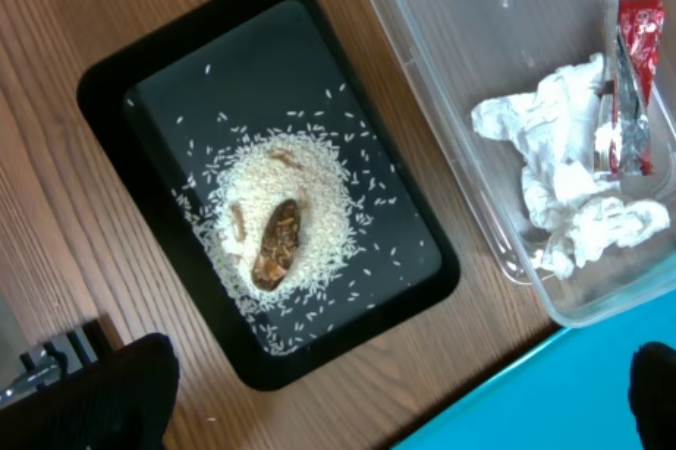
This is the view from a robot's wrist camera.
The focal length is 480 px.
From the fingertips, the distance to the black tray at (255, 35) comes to 33.5 cm.
